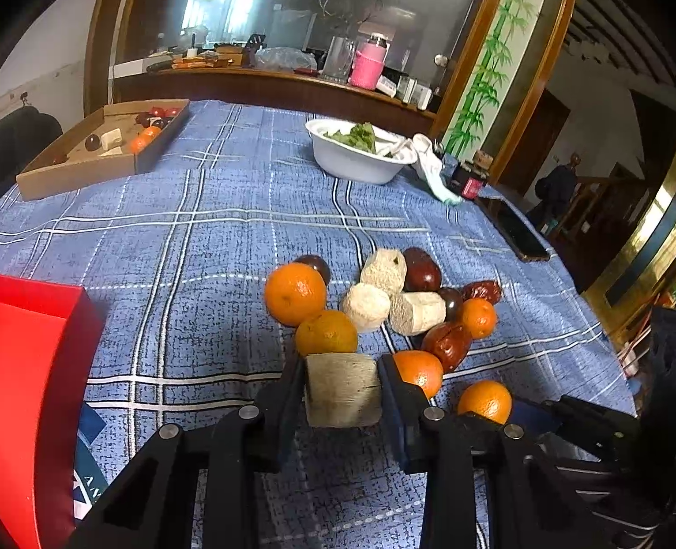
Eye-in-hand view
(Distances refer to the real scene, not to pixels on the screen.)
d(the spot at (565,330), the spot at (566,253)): 2856mm.
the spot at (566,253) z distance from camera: 2095mm.
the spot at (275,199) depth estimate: 252mm.
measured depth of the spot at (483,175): 392mm.
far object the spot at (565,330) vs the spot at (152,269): The spot at (565,330).
